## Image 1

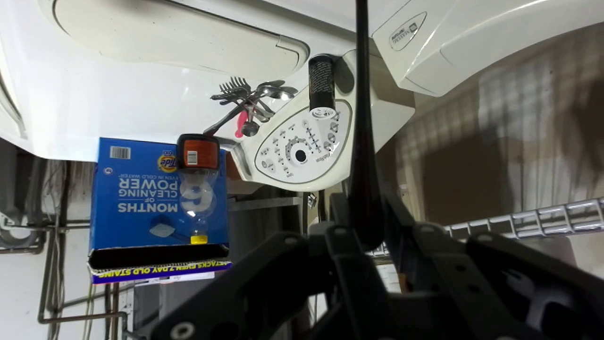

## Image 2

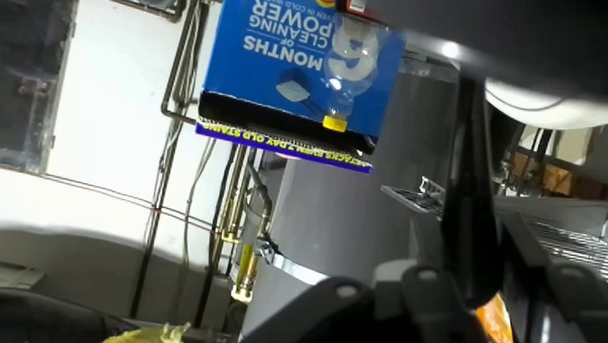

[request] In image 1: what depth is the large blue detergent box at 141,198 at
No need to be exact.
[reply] I'd estimate 79 centimetres.
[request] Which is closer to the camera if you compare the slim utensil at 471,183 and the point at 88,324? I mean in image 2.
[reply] I'd say the slim utensil at 471,183.
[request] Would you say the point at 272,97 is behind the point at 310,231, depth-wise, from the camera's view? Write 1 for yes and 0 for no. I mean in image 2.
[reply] 0
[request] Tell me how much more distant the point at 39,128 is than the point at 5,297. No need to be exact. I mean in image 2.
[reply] 51 centimetres behind.
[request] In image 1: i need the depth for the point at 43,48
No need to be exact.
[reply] The camera is 48 centimetres from the point at 43,48.
